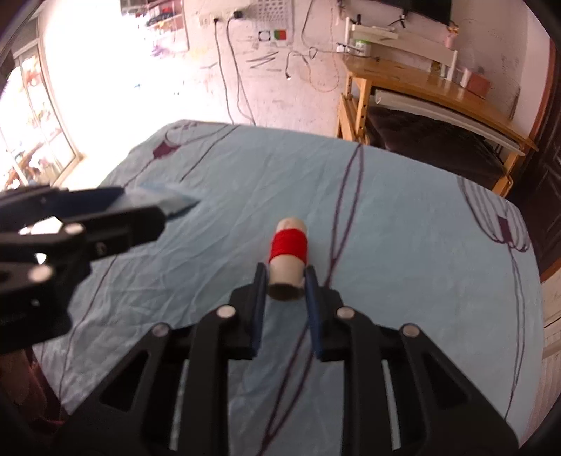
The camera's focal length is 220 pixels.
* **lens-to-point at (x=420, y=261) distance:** 14.1cm
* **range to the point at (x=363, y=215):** 16.9cm
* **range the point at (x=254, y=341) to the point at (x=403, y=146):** 90.2cm
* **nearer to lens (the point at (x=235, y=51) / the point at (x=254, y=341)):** The point at (x=254, y=341)
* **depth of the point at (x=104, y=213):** 6.6cm
